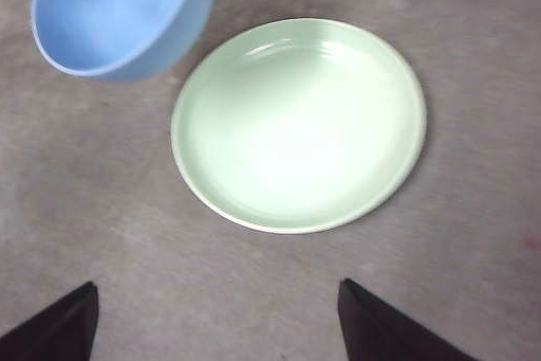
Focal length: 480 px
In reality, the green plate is 20.2 centimetres wide.
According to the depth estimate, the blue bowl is 36.9 centimetres from the camera.
